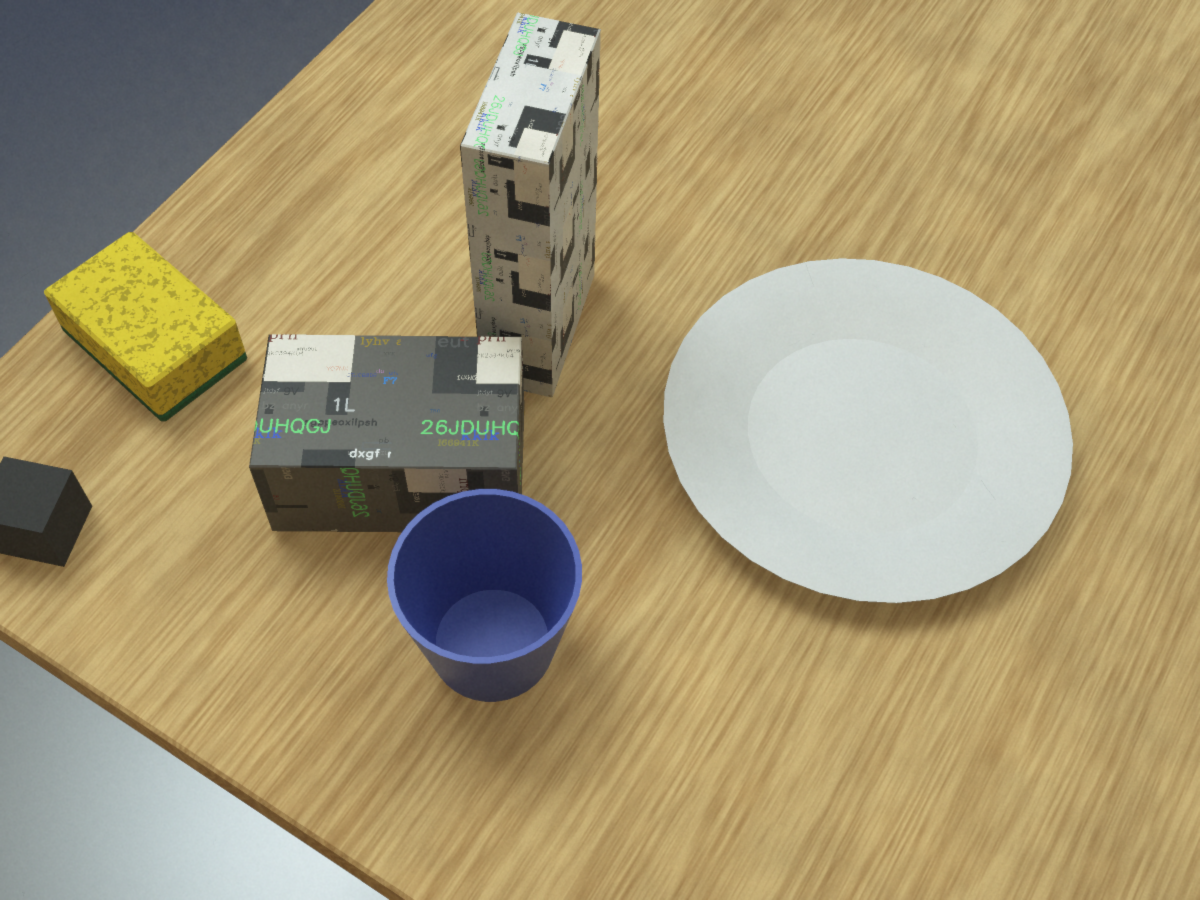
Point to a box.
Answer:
(383, 427)

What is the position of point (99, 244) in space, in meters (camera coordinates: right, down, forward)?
(-0.673, -0.276, 1.932)

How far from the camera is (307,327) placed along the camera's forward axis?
0.825 meters

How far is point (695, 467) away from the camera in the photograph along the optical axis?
762mm

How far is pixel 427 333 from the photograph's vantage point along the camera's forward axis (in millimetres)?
824

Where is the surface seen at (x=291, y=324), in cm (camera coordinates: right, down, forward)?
(-17.7, -7.2, 82.6)

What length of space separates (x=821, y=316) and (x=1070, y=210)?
0.186 metres

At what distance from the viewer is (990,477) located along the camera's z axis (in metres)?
0.772

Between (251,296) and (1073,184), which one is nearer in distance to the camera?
(251,296)

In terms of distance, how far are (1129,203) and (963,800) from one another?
0.407 metres

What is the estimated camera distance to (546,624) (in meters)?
0.724

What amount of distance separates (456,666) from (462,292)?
27.2cm

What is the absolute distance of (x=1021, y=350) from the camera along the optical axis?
0.805m

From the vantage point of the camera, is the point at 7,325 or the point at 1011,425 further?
the point at 7,325

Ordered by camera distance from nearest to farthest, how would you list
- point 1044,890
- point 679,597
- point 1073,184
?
1. point 1044,890
2. point 679,597
3. point 1073,184

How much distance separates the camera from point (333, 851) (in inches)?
26.34

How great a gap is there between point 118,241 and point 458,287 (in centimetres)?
19.2

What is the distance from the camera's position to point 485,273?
72.2 centimetres
